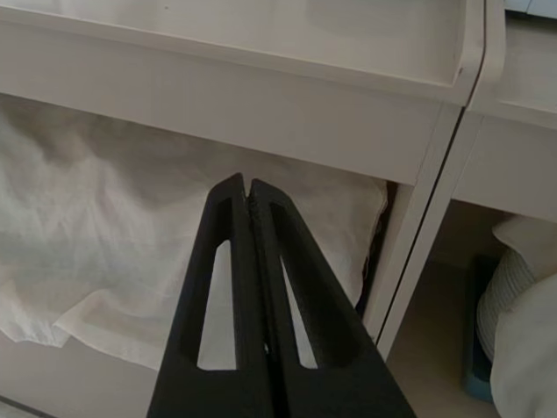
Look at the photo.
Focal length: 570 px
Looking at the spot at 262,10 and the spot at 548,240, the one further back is the spot at 548,240.
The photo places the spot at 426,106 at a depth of 48.1 centimeters.
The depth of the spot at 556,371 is 73.4 centimeters.
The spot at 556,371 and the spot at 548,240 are 17.0 centimeters apart.
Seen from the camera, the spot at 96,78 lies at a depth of 53.8 centimeters.
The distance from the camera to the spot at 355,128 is 50.8 centimeters.
